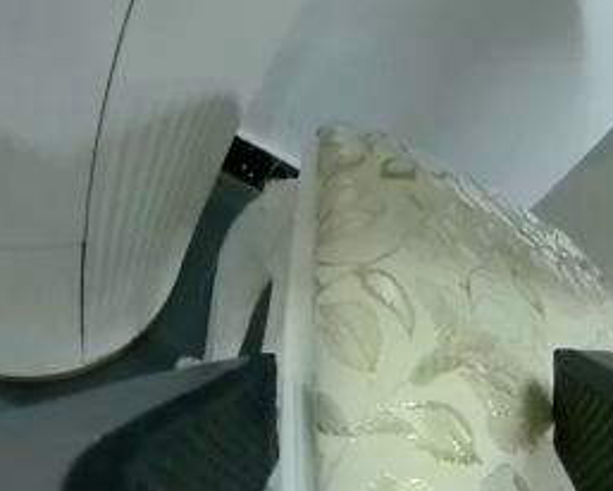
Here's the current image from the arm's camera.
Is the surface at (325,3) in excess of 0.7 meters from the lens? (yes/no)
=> No.
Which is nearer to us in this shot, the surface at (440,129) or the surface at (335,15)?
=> surface at (335,15)
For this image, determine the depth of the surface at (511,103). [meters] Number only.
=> 0.568
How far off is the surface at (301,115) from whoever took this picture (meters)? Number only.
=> 0.667
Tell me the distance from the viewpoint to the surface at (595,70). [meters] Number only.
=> 0.480
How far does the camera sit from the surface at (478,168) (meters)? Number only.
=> 0.682
